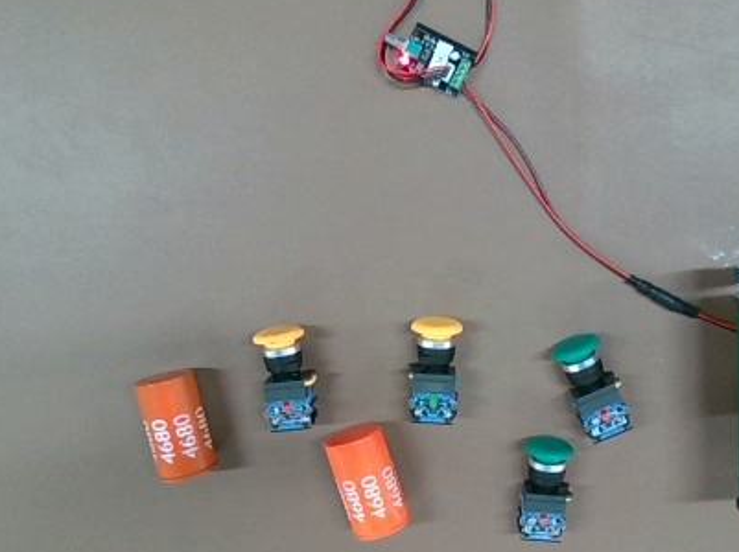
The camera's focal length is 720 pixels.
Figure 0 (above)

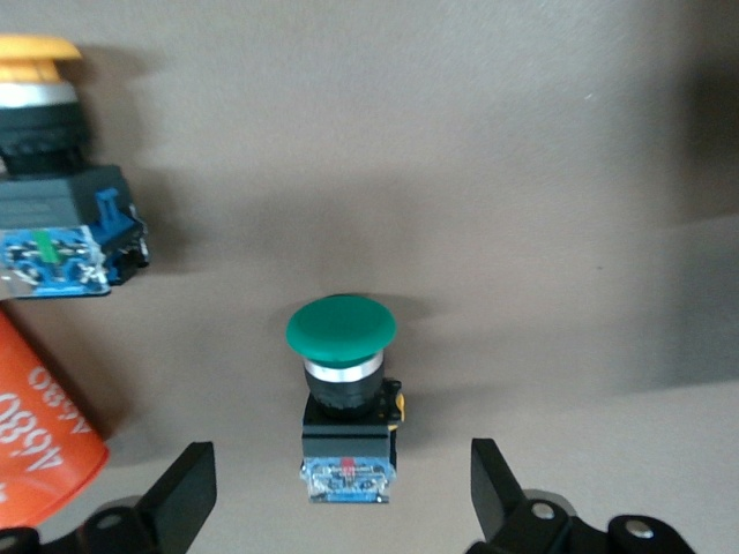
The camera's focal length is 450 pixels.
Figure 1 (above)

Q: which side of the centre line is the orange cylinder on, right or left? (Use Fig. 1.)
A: left
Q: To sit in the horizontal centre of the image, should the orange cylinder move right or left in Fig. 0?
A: right
